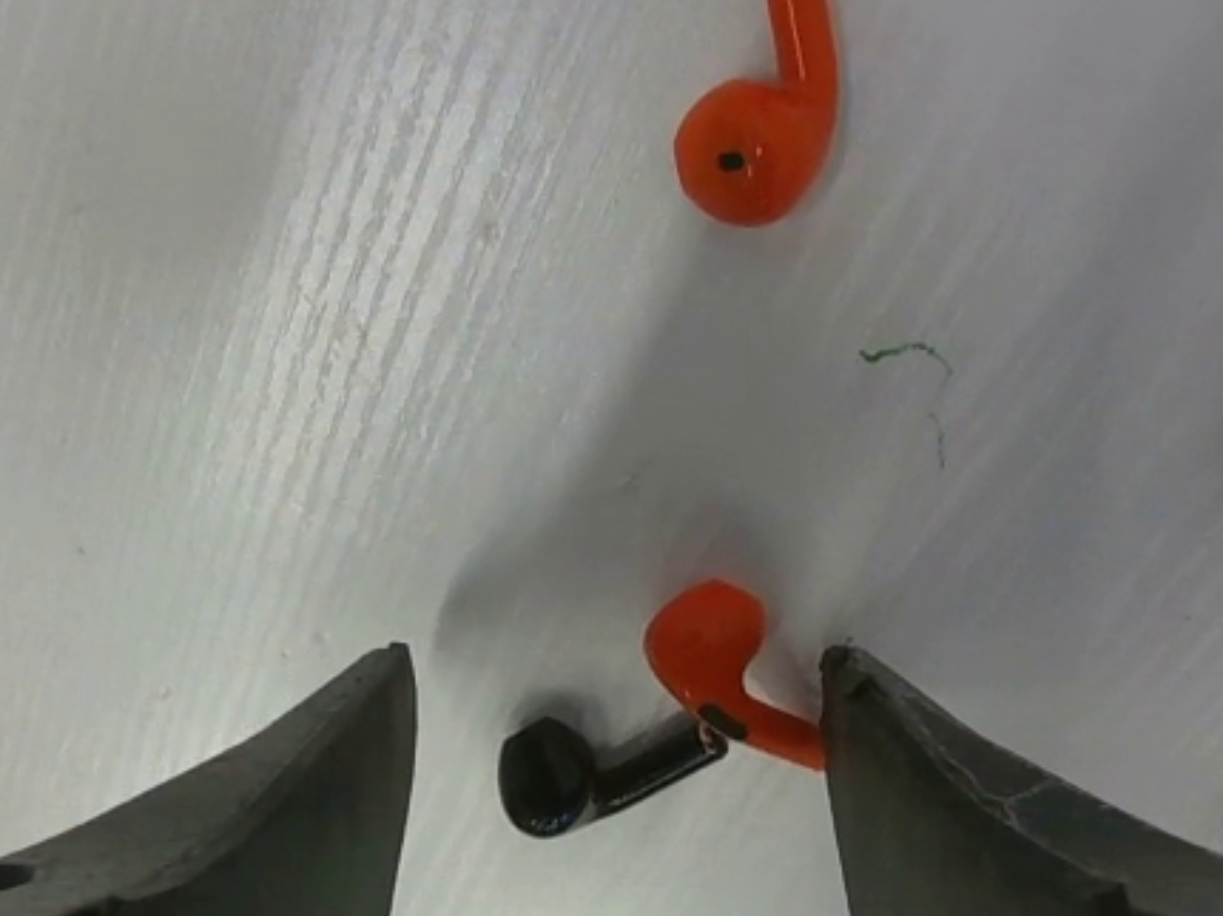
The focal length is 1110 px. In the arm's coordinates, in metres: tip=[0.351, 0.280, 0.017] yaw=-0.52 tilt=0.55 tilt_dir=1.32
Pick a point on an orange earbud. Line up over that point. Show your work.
Orange earbud: at (703, 638)
Spot straight below the gripper: (624, 650)
Offset right in the picture ≈ 0.012 m
Offset up in the picture ≈ 0.006 m
Picture right, in the arm's axes = (cos(yaw), sin(yaw)) = (cos(-0.52), sin(-0.52)) = (0.868, -0.497)
Picture up, in the arm's axes = (-sin(yaw), cos(yaw)) = (0.497, 0.868)
Move = offset right * picture right + offset up * picture up = 0.012 * (0.868, -0.497) + 0.006 * (0.497, 0.868) = (0.013, -0.001) m
Target = tip + move = (0.351, 0.280) + (0.013, -0.001) = (0.364, 0.279) m
Distance to move = sqrt(0.013^2 + (-0.001)^2) = 0.013 m
Lined up to begin with (within 0.02 m)? 0.013 < 0.02, so yes
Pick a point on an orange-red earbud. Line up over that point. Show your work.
Orange-red earbud: at (755, 140)
Spot straight below the gripper: (624, 650)
Offset right in the picture ≈ 0.016 m
Offset up in the picture ≈ 0.067 m
Picture right, in the arm's axes = (cos(yaw), sin(yaw)) = (cos(-0.52), sin(-0.52)) = (0.868, -0.497)
Picture up, in the arm's axes = (-sin(yaw), cos(yaw)) = (0.497, 0.868)
Move = offset right * picture right + offset up * picture up = 0.016 * (0.868, -0.497) + 0.067 * (0.497, 0.868) = (0.047, 0.050) m
Target = tip + move = (0.351, 0.280) + (0.047, 0.050) = (0.398, 0.330) m
Distance to move = sqrt(0.047^2 + 0.050^2) = 0.069 m
Lined up to begin with (within 0.02 m)? 0.069 >= 0.02, so no
